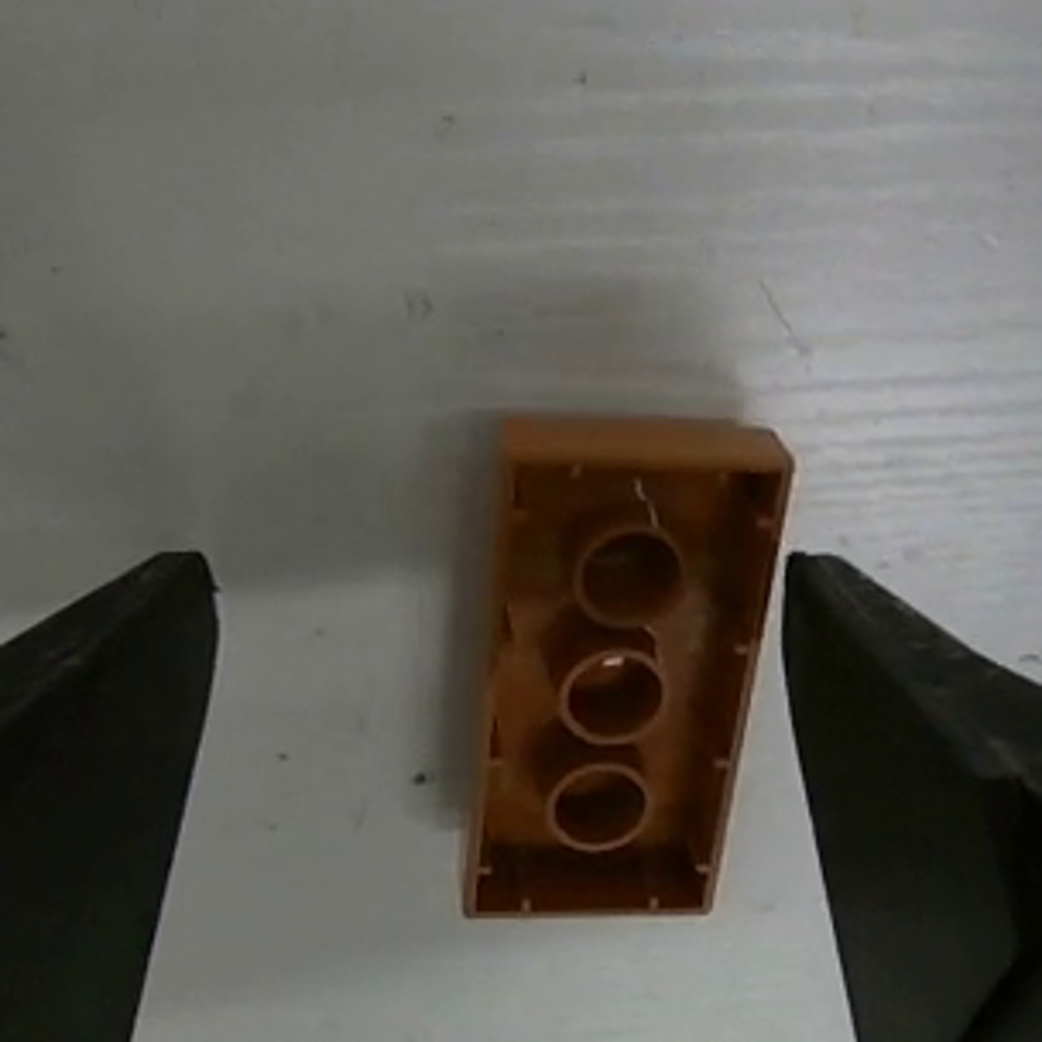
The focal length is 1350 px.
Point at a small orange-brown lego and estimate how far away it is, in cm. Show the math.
Position in the image: (642, 522)
Edges: (487, 659), (750, 680)
Span in the image = √((750 - 487)² + (680 - 659)²) = 264 px
True span ≈ 3.1 cm
Depth = focal length × true span / span in the image = 1350 × 3.1 / 264 = 15.9 cm
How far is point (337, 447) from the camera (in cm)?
15.1
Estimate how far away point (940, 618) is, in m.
0.170
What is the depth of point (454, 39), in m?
0.134
